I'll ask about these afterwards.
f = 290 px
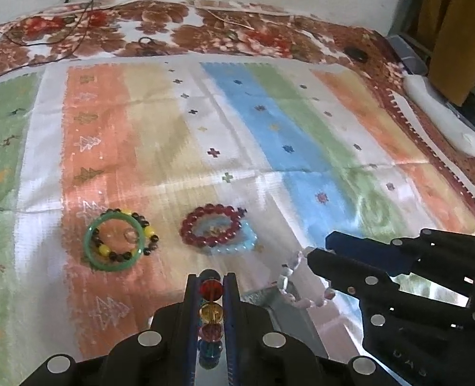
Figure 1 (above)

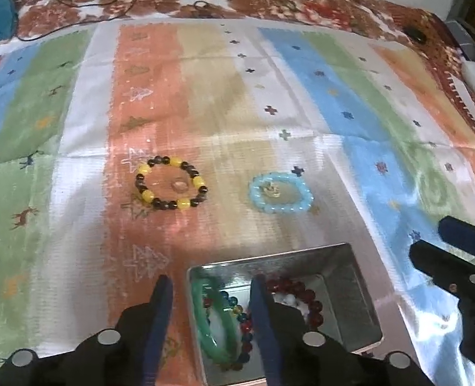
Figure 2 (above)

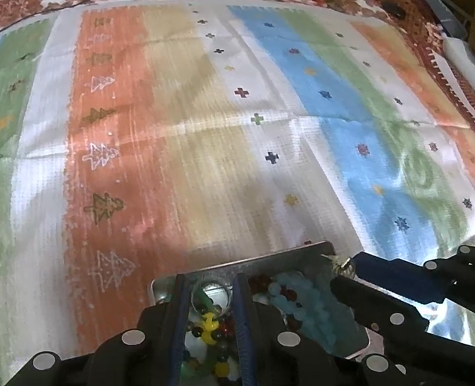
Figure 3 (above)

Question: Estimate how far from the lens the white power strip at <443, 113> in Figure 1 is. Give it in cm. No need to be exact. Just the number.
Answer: 82

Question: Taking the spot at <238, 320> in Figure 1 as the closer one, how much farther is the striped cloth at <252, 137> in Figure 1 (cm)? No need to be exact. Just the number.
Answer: 41

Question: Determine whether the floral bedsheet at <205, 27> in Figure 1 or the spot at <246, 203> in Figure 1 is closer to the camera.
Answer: spot at <246, 203> in Figure 1

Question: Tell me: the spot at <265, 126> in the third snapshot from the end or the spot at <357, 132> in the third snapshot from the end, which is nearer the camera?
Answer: spot at <265, 126> in the third snapshot from the end

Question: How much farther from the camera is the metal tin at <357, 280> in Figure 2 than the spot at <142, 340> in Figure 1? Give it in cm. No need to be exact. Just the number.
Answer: 15

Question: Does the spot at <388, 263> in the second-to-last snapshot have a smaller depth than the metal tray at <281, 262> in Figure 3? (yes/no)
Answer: no

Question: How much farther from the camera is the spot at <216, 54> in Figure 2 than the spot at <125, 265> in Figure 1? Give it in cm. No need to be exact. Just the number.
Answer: 20

